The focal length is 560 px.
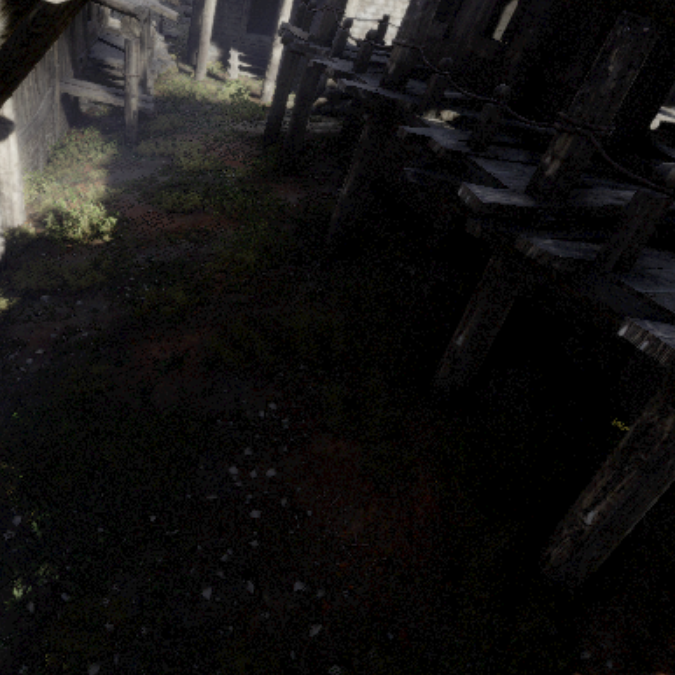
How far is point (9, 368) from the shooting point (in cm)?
760

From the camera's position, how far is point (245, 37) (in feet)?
77.3

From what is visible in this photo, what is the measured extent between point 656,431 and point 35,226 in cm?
1168

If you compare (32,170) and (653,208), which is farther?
(32,170)

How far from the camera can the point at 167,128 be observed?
661 inches

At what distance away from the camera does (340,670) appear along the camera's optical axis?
180 inches

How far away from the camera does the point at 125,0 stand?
44.6ft

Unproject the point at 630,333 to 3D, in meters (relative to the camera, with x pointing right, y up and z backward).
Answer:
(1.94, 0.05, -4.04)

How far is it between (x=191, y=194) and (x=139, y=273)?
3.49 metres

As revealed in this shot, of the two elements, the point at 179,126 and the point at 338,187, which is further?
the point at 179,126

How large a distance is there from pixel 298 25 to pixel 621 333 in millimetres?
13506

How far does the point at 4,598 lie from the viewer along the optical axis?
17.0ft

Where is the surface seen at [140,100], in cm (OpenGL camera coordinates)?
(-590, 710, -1565)

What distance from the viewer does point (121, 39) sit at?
836 inches

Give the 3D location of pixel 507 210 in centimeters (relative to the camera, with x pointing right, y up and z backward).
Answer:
(163, 127, -566)

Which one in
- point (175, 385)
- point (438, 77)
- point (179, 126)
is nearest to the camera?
point (175, 385)

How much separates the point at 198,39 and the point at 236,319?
64.8ft

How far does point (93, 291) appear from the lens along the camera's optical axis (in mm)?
9311

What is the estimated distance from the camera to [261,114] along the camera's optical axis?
18273 mm

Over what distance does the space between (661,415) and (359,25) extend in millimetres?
19782

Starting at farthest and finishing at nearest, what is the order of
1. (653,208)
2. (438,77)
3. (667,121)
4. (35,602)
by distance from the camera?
(667,121)
(438,77)
(35,602)
(653,208)

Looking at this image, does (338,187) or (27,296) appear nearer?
(27,296)

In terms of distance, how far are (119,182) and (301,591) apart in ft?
37.3
